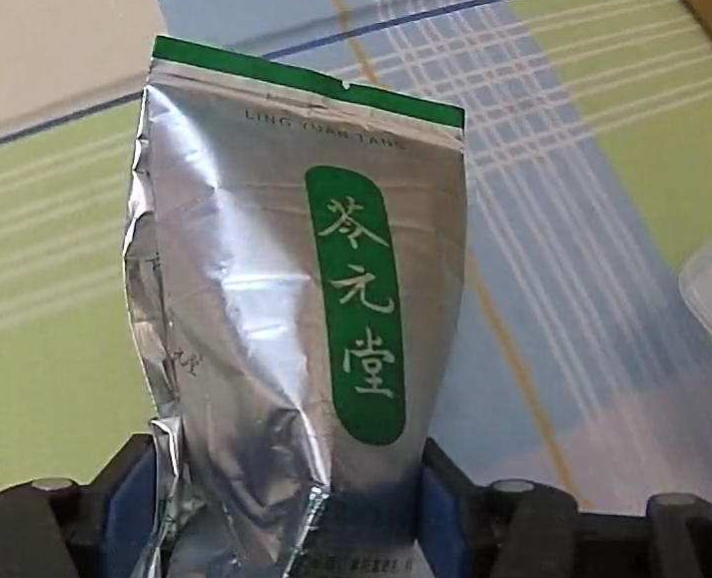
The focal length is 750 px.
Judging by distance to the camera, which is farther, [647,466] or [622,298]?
[622,298]

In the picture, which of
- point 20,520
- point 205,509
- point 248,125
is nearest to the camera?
point 20,520

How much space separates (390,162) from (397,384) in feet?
0.176

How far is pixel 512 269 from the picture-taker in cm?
26.1

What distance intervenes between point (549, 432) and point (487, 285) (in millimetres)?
56

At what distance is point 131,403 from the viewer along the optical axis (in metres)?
0.231

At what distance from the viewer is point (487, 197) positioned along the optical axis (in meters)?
0.270

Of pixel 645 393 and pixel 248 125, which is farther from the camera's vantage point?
pixel 645 393

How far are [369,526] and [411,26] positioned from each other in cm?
22.6

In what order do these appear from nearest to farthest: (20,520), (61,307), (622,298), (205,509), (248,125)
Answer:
(20,520) → (205,509) → (248,125) → (61,307) → (622,298)

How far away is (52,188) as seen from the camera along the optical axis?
25.3 centimetres

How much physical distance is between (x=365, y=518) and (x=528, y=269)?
159 millimetres

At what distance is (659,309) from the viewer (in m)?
0.261

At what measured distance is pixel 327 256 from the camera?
0.140m

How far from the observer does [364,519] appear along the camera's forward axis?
0.121m

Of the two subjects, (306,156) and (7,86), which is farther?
(7,86)

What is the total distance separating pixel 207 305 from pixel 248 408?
21 millimetres

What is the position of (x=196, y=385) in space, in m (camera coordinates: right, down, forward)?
(-0.028, 0.017, 0.130)

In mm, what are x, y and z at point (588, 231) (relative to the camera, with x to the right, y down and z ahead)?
(87, -21, 270)

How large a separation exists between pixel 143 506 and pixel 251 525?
0.019 metres

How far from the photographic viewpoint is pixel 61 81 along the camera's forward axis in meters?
0.268

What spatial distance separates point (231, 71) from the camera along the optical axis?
157 mm

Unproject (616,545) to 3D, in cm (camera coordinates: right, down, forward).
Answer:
(3.6, 3.4, 9.2)
